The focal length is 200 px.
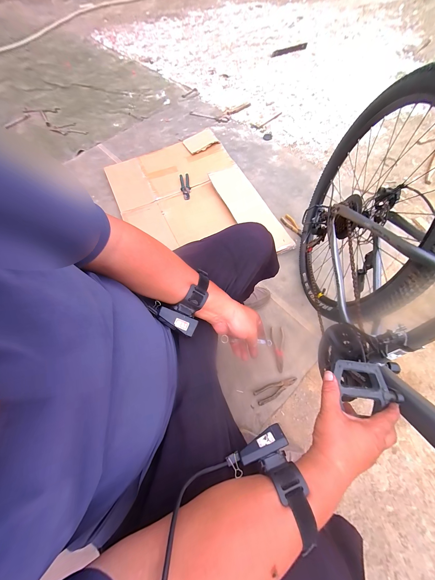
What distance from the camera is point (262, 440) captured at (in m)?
0.284

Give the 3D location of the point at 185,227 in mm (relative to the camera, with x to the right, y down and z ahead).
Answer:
(-176, -337, 1086)

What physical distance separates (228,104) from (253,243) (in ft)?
5.068

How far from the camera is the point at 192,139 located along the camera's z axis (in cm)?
123.5

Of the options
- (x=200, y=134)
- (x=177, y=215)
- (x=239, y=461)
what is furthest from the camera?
(x=200, y=134)

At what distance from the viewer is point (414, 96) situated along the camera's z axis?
1.450 ft

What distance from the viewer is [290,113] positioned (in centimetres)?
130.9

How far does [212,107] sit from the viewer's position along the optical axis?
1.395 m

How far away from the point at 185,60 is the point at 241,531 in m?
2.580

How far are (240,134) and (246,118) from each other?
18.5 cm

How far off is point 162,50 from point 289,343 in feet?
8.318

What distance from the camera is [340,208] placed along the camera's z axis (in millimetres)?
573

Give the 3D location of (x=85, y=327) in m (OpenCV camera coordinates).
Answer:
(-0.118, 0.034, 0.178)

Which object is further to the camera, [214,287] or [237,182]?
[237,182]

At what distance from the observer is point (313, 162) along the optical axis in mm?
1157

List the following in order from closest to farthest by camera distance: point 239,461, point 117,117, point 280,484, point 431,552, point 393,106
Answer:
1. point 280,484
2. point 239,461
3. point 393,106
4. point 431,552
5. point 117,117

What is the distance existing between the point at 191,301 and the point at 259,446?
0.753ft

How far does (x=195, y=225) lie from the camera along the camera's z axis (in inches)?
42.54

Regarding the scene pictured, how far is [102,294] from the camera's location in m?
0.222

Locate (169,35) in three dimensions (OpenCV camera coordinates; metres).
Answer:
(-0.441, -2.314, 1.817)

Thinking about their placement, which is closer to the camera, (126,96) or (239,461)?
(239,461)

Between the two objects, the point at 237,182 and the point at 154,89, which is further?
the point at 154,89

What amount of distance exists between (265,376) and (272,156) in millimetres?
1208
